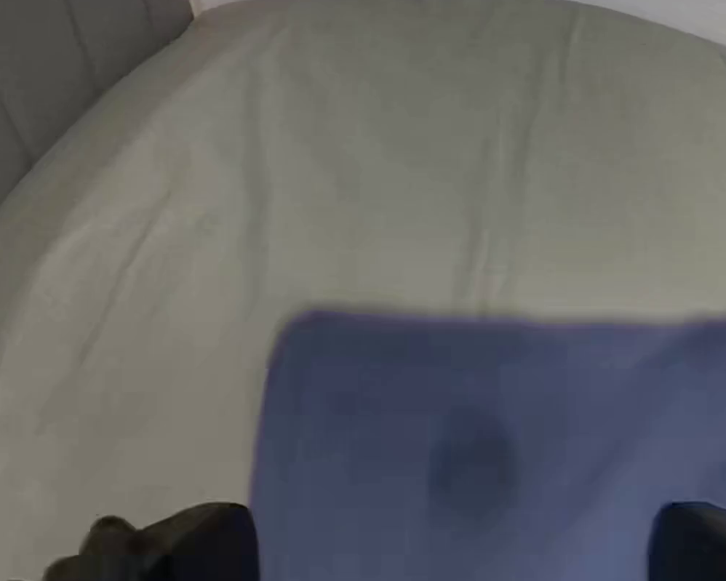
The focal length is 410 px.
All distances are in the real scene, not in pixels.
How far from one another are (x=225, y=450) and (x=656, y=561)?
0.165m

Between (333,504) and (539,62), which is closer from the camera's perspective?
(333,504)

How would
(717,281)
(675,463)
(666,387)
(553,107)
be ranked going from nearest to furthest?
(675,463), (666,387), (717,281), (553,107)

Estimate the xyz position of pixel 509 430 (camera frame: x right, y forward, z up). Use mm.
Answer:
(60, 157, -58)

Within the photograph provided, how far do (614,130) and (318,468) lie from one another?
0.319 meters

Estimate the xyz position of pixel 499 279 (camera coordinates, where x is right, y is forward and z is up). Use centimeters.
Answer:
(6.9, 20.1, 0.6)

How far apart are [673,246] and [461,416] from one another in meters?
0.172

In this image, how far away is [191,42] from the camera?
498 millimetres

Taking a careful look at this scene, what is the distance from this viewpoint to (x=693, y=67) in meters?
0.368

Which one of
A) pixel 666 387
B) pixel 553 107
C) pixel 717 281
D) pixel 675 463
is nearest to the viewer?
pixel 675 463

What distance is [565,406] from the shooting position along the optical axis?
0.159 meters

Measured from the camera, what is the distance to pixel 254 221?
247 millimetres

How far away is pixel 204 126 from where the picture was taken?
329 mm

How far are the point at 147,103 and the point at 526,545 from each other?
0.495 meters

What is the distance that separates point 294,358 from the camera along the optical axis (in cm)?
19.0

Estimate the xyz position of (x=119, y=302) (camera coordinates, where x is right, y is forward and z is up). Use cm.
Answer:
(-14.8, 22.7, -0.5)

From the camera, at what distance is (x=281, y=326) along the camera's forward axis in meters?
0.201

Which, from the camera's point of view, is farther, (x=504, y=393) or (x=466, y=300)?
(x=466, y=300)

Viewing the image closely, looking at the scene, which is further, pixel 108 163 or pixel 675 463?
pixel 108 163

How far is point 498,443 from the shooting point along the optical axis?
0.505ft

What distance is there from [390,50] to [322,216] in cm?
24.8

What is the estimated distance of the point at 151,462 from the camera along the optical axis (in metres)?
0.169

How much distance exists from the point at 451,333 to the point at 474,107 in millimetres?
206
